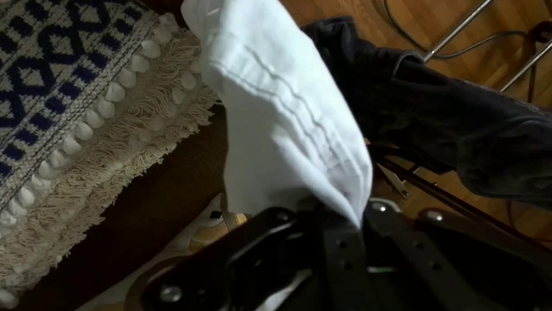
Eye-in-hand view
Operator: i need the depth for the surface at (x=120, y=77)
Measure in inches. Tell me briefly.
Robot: Approximately 13.9 inches.
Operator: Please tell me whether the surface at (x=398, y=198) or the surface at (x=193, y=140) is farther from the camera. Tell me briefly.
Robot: My answer is the surface at (x=398, y=198).
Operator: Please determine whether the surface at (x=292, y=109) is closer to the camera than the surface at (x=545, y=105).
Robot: yes
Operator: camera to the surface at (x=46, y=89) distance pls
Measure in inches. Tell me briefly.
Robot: About 13.2 inches.
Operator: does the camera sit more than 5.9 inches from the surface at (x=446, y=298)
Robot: no
